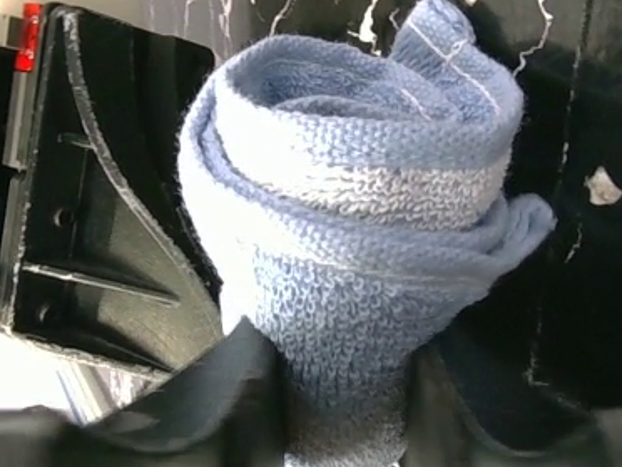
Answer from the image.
I want the one farther from the camera, the blue towel seen at (348,191) or the spot at pixel (228,457). Return JSON. Answer: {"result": "blue towel seen at (348,191)"}
I want the one farther from the camera, the spot at pixel (567,164) or the spot at pixel (15,203). Return JSON. Answer: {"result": "spot at pixel (15,203)"}
I want the one farther from the camera, the spot at pixel (183,19) or the spot at pixel (597,369). Return JSON. Answer: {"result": "spot at pixel (183,19)"}
I want the one farther from the camera, the spot at pixel (174,385) or the spot at pixel (576,322). Return JSON. Answer: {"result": "spot at pixel (576,322)"}
Can you measure the spot at pixel (576,322) to the blue towel seen at (348,191)? [inches] Roughly is fine. Return JSON. Answer: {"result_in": 2}
